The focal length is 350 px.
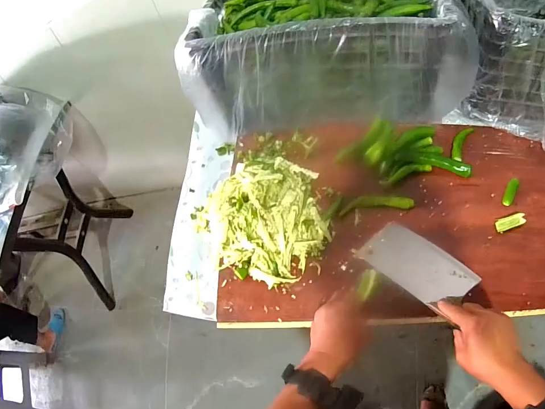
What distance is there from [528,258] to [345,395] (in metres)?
0.407

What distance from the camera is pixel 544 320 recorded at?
3.232ft

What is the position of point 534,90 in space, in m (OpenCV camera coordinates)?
(0.489, -0.263, 0.533)

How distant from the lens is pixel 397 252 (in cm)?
51.0

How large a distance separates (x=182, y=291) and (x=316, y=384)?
1.093 feet

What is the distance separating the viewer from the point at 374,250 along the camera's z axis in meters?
0.531

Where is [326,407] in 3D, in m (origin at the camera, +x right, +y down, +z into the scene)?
(0.057, 0.248, 0.379)

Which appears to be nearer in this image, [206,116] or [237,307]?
[237,307]

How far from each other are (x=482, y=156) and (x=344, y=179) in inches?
11.09

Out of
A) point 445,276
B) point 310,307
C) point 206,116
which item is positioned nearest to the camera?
point 445,276

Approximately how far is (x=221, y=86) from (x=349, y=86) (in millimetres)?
223

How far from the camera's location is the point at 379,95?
24.21 inches

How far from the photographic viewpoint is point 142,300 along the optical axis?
4.756 ft

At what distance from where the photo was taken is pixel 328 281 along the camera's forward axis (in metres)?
0.554

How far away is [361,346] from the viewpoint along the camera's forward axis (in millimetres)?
1085

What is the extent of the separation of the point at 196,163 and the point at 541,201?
715 millimetres

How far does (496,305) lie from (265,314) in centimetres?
38.3

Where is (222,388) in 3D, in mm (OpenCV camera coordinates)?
(-213, 638, 1142)

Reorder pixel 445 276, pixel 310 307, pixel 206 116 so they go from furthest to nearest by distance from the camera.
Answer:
pixel 206 116, pixel 310 307, pixel 445 276

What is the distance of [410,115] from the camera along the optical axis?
64.0 centimetres

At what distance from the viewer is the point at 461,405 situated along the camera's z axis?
0.896 m

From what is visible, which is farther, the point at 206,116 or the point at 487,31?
the point at 206,116
